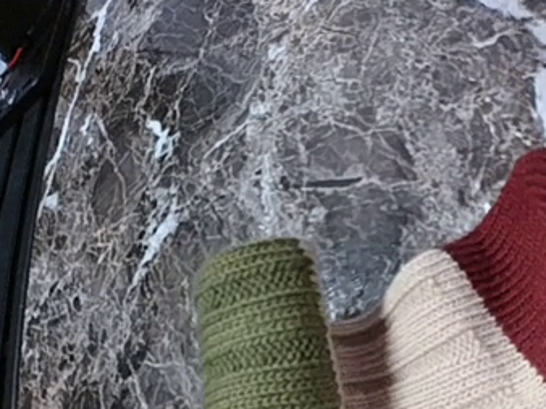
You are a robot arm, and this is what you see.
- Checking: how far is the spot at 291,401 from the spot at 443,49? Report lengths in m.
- ~0.102m
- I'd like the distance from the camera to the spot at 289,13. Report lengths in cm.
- ~19.4cm
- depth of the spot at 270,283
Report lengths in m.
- ~0.096m
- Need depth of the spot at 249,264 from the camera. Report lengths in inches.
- ~3.9in
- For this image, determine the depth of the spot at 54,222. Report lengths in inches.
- ~9.1in
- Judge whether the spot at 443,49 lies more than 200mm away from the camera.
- no
